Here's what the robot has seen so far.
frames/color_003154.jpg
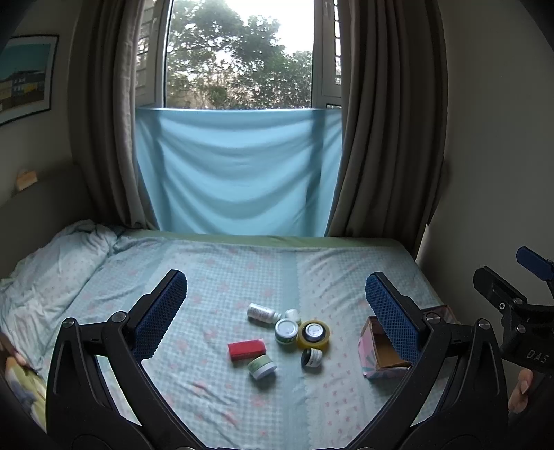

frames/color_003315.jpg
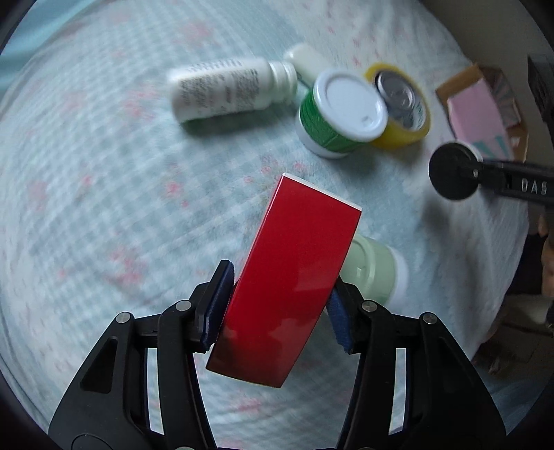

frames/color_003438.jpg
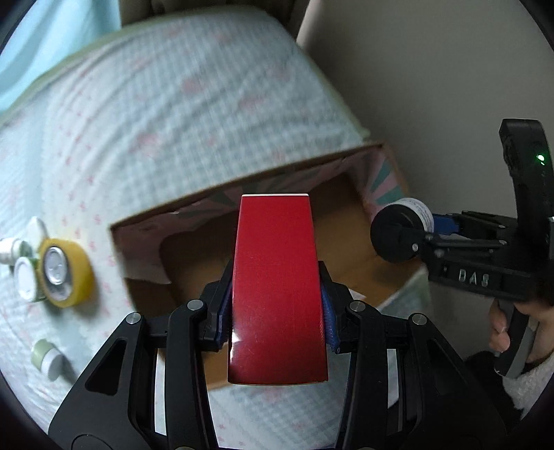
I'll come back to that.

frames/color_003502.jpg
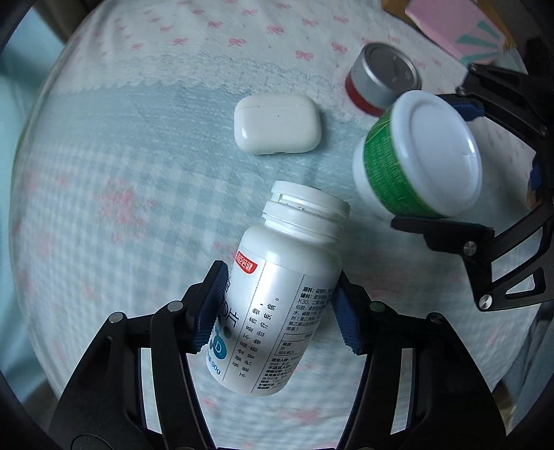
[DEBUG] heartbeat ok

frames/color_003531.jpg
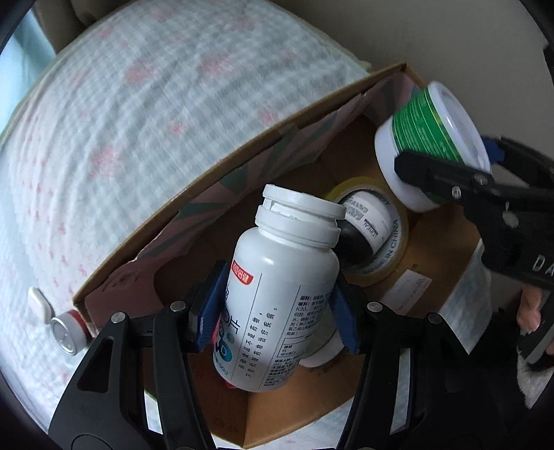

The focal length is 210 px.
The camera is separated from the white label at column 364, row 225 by 15.7 cm.
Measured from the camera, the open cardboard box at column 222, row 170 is 10.2 cm away.
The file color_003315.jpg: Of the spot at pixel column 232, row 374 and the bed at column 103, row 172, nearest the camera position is the spot at pixel column 232, row 374.
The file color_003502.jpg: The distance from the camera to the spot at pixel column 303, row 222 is 8.2 cm.
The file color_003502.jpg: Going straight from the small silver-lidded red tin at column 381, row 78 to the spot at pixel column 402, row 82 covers 1.9 cm.
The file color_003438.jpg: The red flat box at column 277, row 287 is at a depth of 8.9 cm.
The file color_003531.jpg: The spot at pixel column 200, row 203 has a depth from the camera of 11.7 cm.
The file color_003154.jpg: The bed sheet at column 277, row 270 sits 84.9 cm from the camera.
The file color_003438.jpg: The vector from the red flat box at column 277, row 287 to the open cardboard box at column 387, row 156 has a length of 22.1 cm.
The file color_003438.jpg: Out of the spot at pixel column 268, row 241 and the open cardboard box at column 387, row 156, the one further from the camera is the open cardboard box at column 387, row 156.
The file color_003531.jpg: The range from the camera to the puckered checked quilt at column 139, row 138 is 18.6 cm.
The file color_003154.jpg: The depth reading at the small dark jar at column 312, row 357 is 47.0 cm.
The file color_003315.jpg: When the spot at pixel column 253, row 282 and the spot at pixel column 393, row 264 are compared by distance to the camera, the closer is the spot at pixel column 253, row 282.
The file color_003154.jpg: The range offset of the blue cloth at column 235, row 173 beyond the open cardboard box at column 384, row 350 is 67.2 cm.
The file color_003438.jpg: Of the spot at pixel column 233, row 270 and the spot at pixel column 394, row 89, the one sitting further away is the spot at pixel column 394, row 89.
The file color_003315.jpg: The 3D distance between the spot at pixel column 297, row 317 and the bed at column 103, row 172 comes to 19.8 cm.
